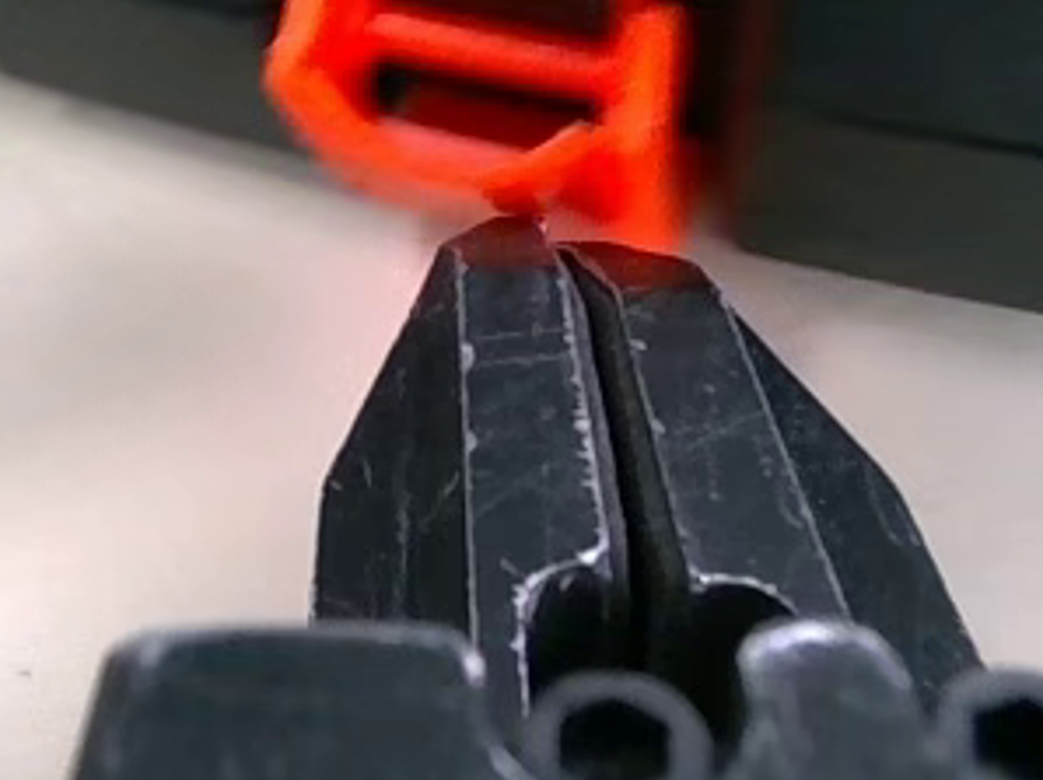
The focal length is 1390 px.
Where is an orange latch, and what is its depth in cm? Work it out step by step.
Location: (432, 99)
Endpoints: (280, 22), (681, 85)
Size in the image = sqrt((681 - 280)**2 + (85 - 22)**2) = 406 px
Physical size ~ 3.0 cm
Depth = focal length * physical size / size in the image = 1390 * 3.0 / 406 = 10.3 cm
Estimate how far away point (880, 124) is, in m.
0.098
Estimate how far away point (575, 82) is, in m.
0.103
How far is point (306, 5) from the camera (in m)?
0.102
